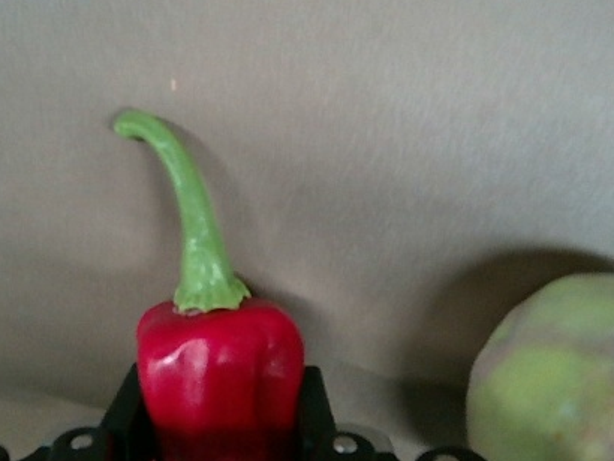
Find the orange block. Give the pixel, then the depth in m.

This image doesn't seem to have an orange block in it.

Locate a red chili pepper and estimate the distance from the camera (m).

column 222, row 412, 0.130 metres

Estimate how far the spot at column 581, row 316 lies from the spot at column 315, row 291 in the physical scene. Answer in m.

~0.064 metres

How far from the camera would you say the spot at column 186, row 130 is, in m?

~0.140 metres

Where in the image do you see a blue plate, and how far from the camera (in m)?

I don't see the blue plate anywhere in the frame.

